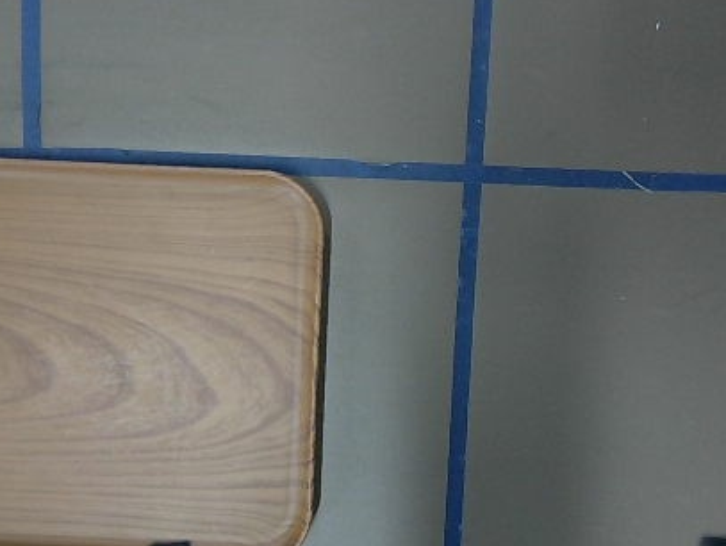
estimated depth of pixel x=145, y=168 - 0.454 meters
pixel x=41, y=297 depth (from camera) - 0.466 meters
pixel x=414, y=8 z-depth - 0.449 meters
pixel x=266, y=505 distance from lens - 0.478 meters
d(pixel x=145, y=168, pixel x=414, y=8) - 0.171 meters
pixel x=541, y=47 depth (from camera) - 0.451 meters
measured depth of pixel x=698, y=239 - 0.462 meters
